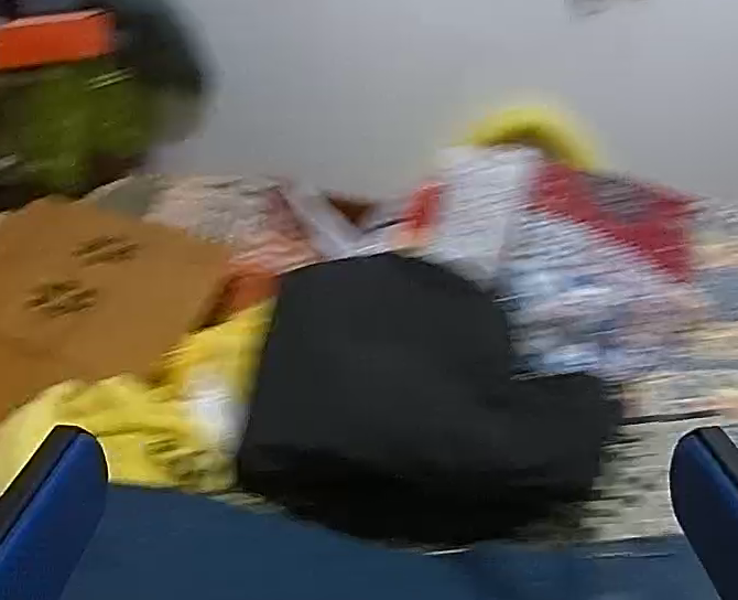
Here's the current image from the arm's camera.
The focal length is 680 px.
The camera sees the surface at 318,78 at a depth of 1.626 m.
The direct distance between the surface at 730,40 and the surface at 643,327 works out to 1.024 m.
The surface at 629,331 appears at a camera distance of 0.685 m.
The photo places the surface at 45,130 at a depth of 1.373 m.
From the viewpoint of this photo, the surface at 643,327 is 0.688 m away.
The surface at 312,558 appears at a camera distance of 0.378 m.
